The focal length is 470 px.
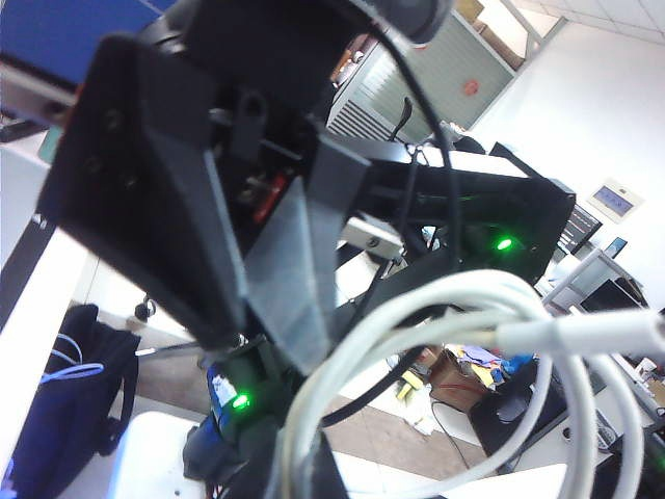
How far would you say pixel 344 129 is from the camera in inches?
195.74

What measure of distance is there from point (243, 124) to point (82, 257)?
1.727 ft

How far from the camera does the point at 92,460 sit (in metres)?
1.125

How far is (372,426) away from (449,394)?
2.444 ft

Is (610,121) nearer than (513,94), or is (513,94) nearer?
(610,121)

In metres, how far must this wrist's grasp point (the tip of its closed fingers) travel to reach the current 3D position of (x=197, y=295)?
0.050

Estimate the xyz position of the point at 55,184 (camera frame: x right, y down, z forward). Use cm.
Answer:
(-8.4, -1.9, 13.9)

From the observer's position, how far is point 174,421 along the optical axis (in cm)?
49.1

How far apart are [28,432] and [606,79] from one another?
16.799 ft

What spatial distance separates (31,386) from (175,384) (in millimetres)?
1127

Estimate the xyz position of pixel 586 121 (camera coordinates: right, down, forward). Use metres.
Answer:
(2.304, -1.220, 4.461)

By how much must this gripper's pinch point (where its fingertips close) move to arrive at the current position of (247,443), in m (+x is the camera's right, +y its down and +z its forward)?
(-0.072, 0.128, 0.314)

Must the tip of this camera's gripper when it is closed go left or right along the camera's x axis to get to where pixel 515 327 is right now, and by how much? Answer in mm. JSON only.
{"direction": "right", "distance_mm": 44}

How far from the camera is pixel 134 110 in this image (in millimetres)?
129

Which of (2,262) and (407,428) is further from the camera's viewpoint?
(407,428)

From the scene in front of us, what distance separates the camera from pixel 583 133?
4432mm

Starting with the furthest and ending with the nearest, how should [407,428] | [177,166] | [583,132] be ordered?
[583,132], [407,428], [177,166]

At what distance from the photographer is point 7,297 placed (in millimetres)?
468

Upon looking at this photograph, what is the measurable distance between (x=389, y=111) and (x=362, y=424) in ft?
12.439

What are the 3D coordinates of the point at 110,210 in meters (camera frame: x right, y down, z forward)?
(-0.067, -0.012, 0.138)

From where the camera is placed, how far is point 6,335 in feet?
1.439

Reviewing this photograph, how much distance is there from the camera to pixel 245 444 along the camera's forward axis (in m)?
0.409

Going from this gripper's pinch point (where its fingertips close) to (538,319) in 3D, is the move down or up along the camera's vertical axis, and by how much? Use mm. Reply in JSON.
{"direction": "up", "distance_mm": 24}

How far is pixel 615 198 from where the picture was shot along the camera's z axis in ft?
12.871

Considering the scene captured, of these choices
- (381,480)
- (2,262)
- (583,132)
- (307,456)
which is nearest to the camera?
(307,456)

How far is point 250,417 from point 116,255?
12.09 inches

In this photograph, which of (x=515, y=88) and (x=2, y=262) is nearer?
(x=2, y=262)
